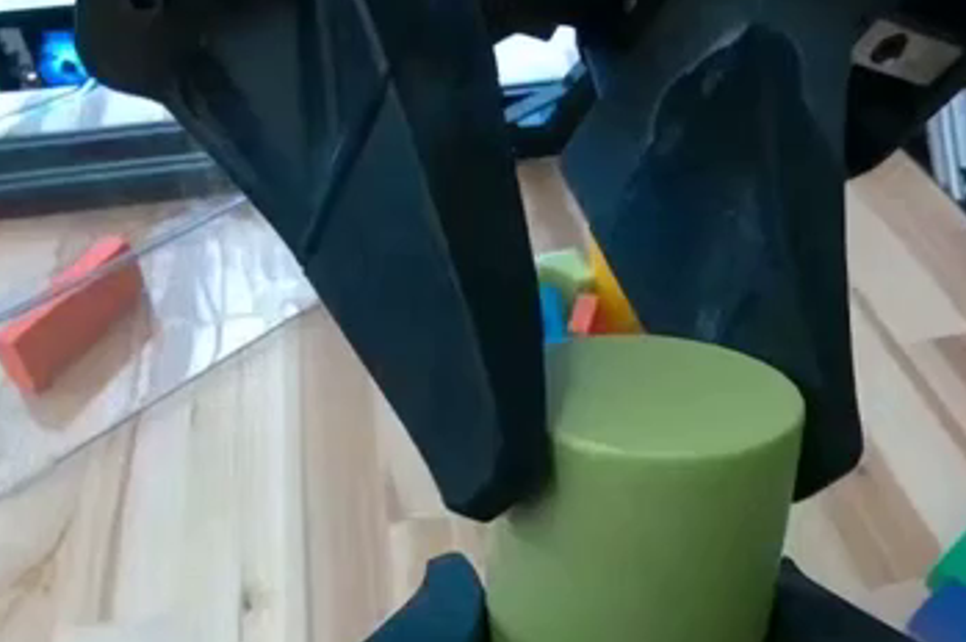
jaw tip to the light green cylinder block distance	33 millimeters
